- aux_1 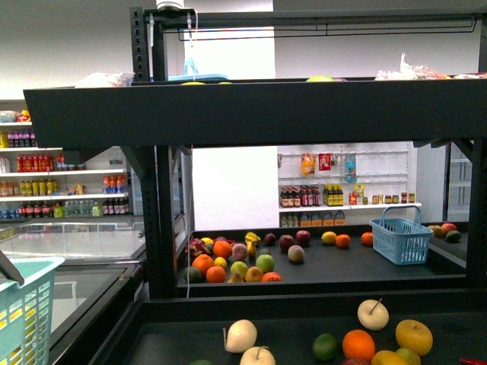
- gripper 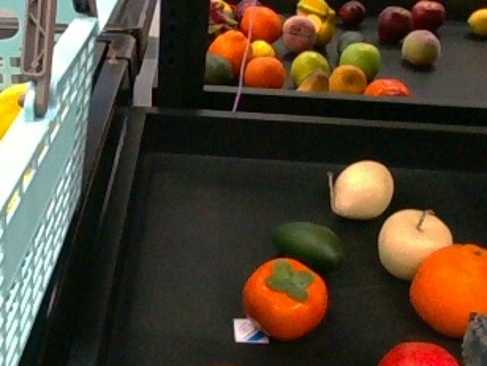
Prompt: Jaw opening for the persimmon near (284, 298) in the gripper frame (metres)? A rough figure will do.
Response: About 0.08 m, judging by the image.

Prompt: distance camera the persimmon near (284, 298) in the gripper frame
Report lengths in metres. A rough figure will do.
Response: About 0.63 m.

